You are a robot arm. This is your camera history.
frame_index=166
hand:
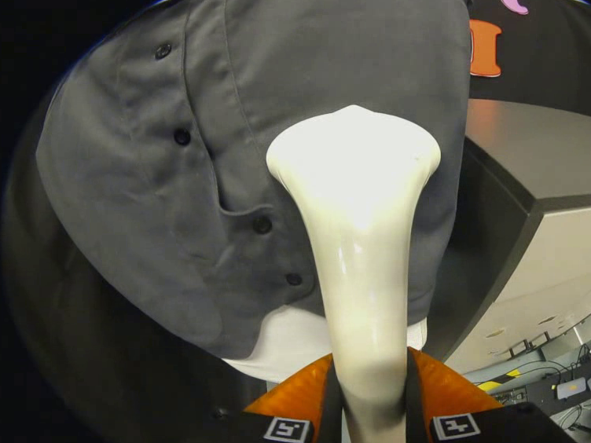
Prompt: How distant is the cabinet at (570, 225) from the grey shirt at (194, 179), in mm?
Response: roughly 331 millimeters

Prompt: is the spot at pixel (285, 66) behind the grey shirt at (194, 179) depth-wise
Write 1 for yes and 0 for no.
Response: 0

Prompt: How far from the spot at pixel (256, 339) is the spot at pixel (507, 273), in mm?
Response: About 343 millimeters, straight-line.

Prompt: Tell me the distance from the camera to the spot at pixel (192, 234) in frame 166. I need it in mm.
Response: The depth is 249 millimeters.

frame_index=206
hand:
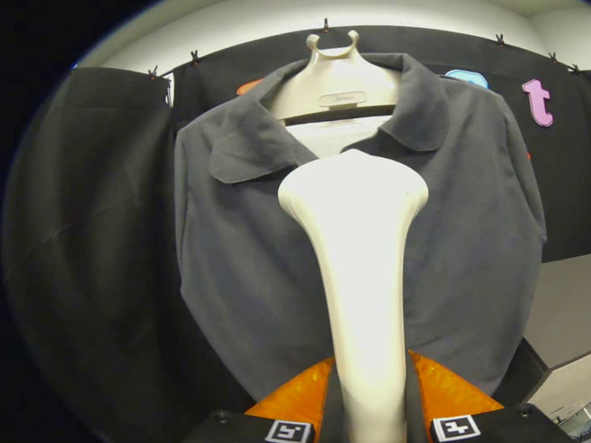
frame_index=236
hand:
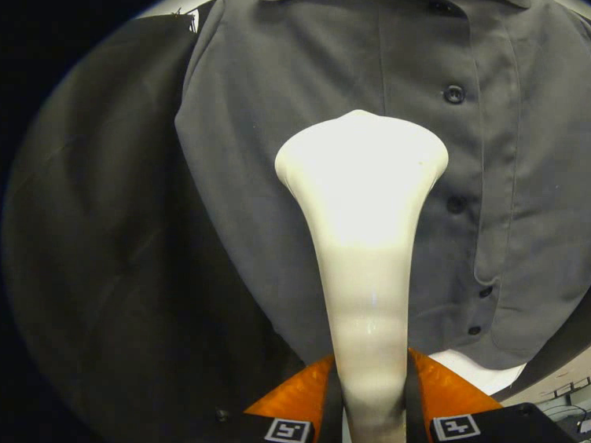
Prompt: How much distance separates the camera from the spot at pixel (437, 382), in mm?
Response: Depth: 78 millimeters.

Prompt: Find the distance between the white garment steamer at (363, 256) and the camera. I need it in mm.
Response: The depth is 103 millimeters.

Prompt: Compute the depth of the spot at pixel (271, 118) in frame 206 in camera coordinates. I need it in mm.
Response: 255 millimeters, roughly.

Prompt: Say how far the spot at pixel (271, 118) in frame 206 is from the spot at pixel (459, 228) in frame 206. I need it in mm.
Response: Roughly 253 millimeters in a straight line.

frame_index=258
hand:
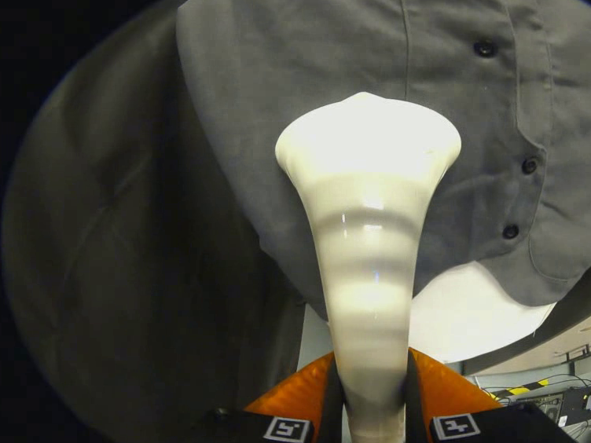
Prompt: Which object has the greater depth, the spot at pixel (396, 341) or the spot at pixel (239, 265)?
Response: The farther one is the spot at pixel (239, 265).

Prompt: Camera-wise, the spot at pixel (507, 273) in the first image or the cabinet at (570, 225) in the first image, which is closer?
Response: The cabinet at (570, 225) in the first image is in front.

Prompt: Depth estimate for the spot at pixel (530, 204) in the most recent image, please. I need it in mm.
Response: About 148 millimeters from the camera.

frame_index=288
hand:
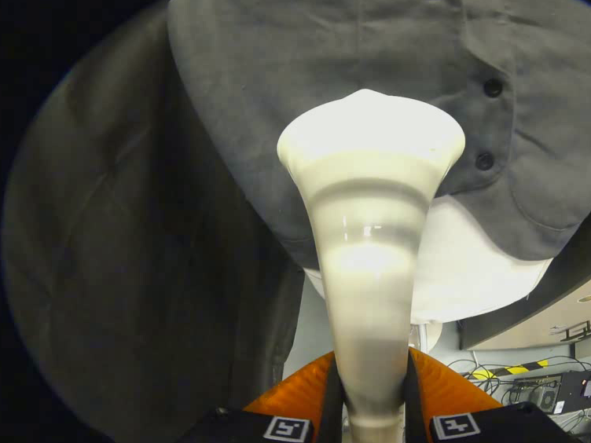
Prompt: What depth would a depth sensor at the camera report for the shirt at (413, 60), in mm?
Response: Close to 140 millimeters.

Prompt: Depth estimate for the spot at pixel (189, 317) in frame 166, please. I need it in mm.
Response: About 321 millimeters.

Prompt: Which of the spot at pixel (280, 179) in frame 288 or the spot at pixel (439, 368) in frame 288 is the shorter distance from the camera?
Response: Going with the spot at pixel (439, 368) in frame 288.

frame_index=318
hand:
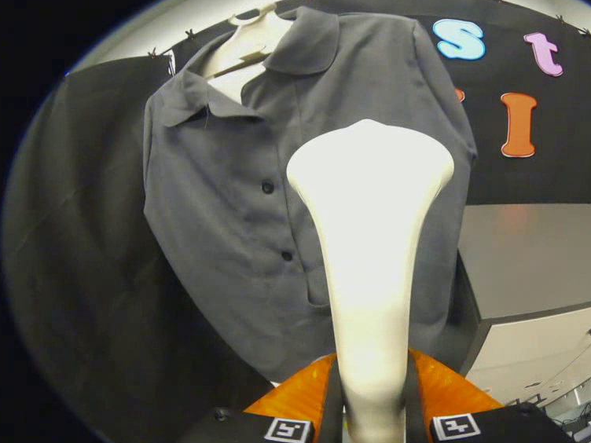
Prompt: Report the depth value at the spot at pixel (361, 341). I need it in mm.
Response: 96 millimeters from the camera.

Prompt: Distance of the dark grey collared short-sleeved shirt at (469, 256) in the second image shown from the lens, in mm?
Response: The camera is 250 millimeters from the dark grey collared short-sleeved shirt at (469, 256) in the second image shown.

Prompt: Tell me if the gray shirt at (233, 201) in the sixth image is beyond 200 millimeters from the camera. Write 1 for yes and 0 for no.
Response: 1

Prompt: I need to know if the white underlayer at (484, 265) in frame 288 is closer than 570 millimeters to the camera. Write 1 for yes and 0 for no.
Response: 1

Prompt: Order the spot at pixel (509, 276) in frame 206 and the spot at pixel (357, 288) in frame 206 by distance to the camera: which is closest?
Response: The spot at pixel (357, 288) in frame 206 sits closer.

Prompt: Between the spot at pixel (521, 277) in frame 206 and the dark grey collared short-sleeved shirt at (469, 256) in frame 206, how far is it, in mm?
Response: 92 millimeters or so.

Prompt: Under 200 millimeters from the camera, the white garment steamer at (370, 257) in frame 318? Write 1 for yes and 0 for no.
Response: 1

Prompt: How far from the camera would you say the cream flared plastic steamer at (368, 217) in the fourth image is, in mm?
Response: The depth is 106 millimeters.

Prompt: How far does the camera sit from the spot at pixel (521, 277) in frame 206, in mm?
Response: Depth: 228 millimeters.

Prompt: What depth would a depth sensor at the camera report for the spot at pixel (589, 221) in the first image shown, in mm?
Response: It's roughly 113 millimeters from the lens.

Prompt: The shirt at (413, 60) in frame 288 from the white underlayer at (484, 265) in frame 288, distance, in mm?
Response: Close to 272 millimeters.

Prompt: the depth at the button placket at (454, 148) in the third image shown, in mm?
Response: Maybe 168 millimeters.

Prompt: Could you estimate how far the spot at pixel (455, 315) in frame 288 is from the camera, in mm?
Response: Close to 331 millimeters.

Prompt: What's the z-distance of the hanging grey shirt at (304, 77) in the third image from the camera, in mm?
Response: Depth: 173 millimeters.

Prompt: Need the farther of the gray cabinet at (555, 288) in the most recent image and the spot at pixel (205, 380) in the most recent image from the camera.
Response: The more distant is the spot at pixel (205, 380) in the most recent image.

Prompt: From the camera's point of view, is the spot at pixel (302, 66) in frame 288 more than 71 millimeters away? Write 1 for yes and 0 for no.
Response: 1

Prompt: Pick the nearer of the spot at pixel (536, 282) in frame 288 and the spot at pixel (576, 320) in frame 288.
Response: The spot at pixel (536, 282) in frame 288 is the nearer one.

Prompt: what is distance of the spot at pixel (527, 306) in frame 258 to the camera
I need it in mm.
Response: Somewhere near 217 millimeters.

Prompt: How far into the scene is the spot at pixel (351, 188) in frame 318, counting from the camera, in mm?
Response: The camera is 113 millimeters from the spot at pixel (351, 188) in frame 318.

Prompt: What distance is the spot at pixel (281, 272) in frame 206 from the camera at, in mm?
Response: 287 millimeters or so.

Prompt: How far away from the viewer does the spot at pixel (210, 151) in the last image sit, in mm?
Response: 339 millimeters, roughly.

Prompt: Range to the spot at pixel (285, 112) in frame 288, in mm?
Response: Somewhere near 205 millimeters.

